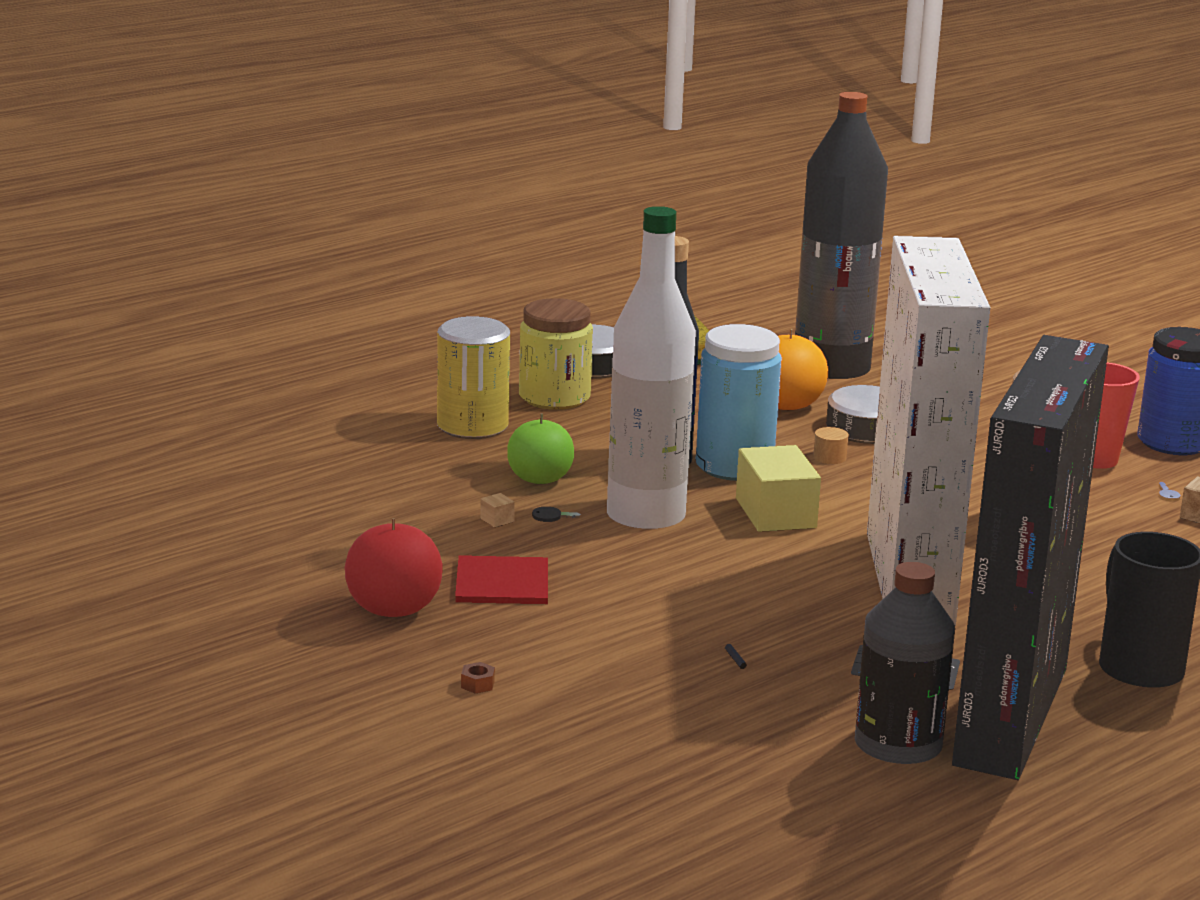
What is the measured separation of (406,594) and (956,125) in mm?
1886

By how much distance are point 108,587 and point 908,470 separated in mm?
705

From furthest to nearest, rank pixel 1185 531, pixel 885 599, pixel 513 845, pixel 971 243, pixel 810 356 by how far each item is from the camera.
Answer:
1. pixel 971 243
2. pixel 810 356
3. pixel 1185 531
4. pixel 885 599
5. pixel 513 845

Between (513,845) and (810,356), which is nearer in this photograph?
(513,845)

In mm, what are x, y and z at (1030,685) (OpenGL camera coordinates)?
(325, -178, -1698)

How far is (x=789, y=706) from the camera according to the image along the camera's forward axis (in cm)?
182.6

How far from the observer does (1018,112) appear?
361.8cm

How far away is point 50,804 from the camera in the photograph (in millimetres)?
1655

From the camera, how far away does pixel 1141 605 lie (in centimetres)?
185.0

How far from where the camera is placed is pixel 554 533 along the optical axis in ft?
6.92

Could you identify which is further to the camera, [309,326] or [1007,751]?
[309,326]

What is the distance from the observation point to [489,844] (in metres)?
1.63

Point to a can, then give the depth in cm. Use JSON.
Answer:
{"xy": [473, 377], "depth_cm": 228.0}

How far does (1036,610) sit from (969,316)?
29.1 centimetres

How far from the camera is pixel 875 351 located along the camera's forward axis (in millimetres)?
2588

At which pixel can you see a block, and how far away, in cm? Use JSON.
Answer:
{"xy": [778, 488], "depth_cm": 211.4}

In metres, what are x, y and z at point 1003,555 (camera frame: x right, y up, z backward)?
(0.299, -0.078, -1.668)

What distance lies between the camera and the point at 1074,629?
6.455 feet

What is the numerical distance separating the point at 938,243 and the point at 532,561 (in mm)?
463
